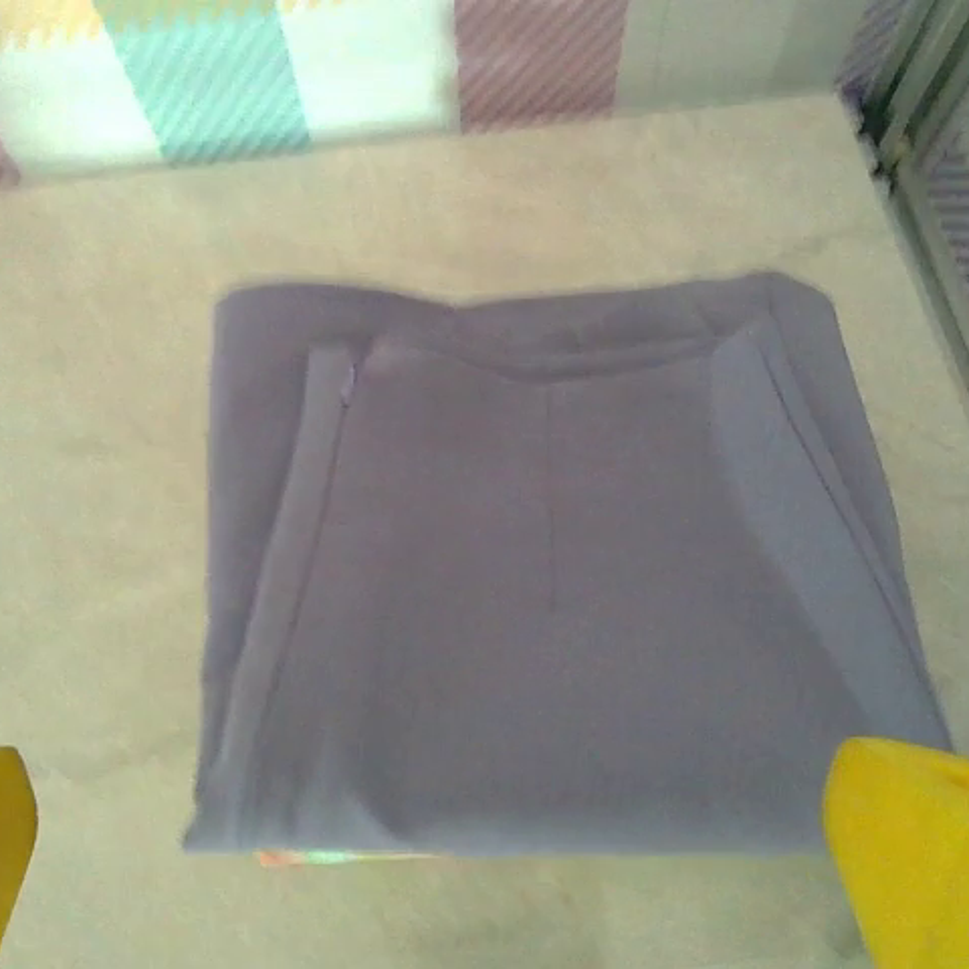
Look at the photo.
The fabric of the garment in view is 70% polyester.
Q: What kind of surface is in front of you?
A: It is a flat, pale beige surface with faint marbling.
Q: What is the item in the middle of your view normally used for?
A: Wearing as clothing
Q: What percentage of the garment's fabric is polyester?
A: The garment's fabric is 70% polyester.
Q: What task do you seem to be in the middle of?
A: Folding or handling a garment
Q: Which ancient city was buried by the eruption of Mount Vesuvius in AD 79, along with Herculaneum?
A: Pompeii was buried by that eruption.
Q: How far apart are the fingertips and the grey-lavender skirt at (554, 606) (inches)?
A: 7.1
